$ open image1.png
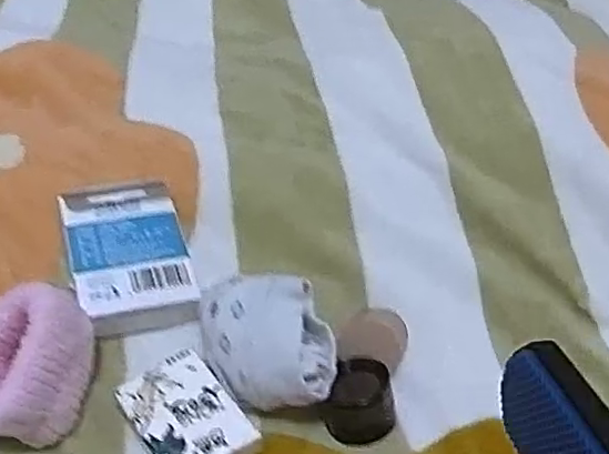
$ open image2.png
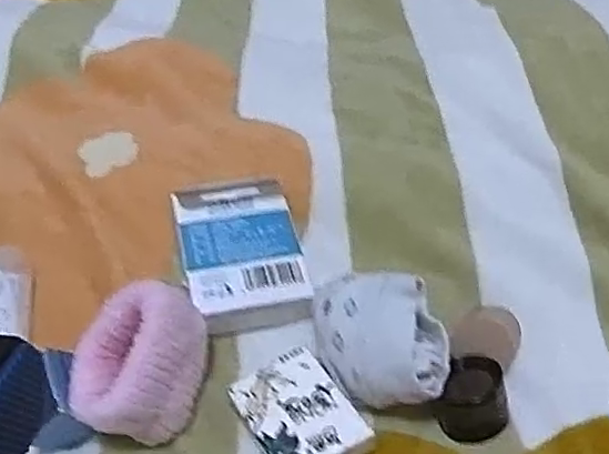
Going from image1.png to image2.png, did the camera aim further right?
No.
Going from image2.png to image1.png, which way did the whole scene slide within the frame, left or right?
Left.
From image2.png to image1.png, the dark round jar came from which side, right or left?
Right.
